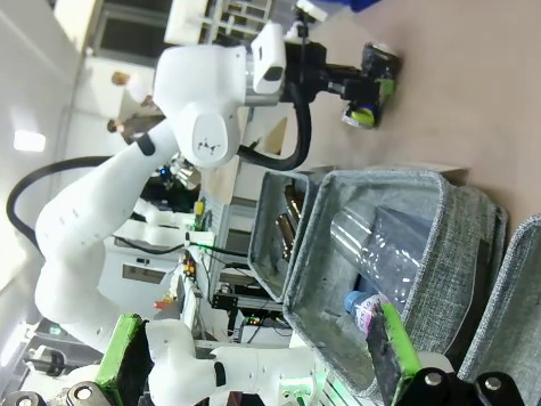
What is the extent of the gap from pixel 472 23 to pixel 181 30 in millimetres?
4692

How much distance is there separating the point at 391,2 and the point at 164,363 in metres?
0.86

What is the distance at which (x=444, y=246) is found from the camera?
1.108 ft

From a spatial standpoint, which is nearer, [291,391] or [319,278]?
[319,278]

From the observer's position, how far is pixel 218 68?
536 mm

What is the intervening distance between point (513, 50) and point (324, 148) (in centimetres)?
47.8

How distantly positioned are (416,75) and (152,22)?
563.7 cm

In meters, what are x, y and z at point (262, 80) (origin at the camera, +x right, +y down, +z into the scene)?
(-0.009, -0.160, 0.528)

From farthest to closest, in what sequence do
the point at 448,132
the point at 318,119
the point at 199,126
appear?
the point at 318,119 → the point at 199,126 → the point at 448,132

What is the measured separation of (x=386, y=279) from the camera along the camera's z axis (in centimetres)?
54.0

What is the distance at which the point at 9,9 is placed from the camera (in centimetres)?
263.5

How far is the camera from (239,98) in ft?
1.76

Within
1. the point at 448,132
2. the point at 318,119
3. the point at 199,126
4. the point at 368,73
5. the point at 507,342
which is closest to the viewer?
the point at 507,342

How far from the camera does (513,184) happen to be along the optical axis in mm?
366

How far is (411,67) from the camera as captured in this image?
1.860 feet

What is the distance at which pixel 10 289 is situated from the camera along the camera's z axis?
3251 mm

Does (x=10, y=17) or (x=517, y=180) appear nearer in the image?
(x=517, y=180)

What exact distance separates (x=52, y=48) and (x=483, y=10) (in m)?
4.45

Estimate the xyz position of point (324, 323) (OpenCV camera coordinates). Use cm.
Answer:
(7.8, 17.2, 57.6)

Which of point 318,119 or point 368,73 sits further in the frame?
point 318,119

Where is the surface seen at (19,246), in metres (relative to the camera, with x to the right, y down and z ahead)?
(-2.398, 0.403, 3.461)

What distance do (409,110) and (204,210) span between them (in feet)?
6.88

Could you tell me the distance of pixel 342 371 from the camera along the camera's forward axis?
414mm
